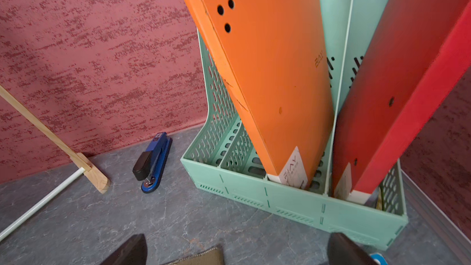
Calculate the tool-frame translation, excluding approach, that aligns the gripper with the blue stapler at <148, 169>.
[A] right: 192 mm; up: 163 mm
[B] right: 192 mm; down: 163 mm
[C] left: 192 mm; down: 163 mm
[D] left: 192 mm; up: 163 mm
C

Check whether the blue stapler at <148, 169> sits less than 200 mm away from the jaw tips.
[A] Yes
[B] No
B

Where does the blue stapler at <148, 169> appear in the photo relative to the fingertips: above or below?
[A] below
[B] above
B

